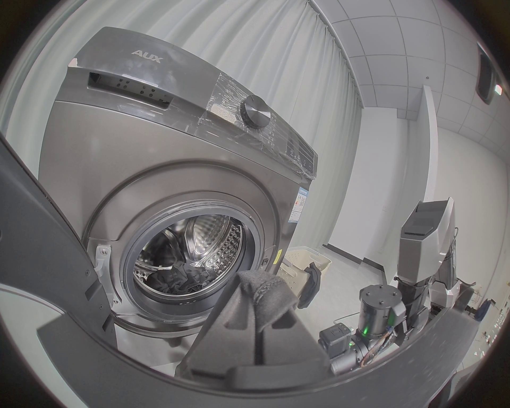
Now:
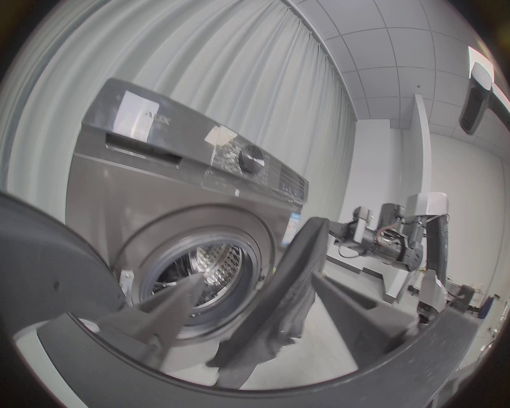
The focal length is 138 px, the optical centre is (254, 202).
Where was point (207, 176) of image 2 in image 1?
[202, 124]
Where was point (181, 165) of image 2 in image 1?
[171, 108]
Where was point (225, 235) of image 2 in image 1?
[223, 204]
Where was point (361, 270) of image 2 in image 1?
[362, 260]
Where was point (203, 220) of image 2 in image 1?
[195, 182]
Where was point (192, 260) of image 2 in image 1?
[189, 241]
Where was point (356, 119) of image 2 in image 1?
[362, 106]
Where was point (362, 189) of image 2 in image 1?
[367, 178]
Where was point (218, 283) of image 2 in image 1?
[217, 267]
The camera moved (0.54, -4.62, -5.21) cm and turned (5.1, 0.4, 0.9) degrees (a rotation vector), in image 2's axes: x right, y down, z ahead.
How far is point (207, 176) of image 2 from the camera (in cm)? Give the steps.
Same point in image 1: (202, 124)
Lens distortion: too large to triangulate
Depth ≈ 23.0 cm
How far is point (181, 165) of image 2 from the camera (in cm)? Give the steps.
Same point in image 1: (171, 108)
Lens distortion: too large to triangulate
Depth ≈ 19.7 cm
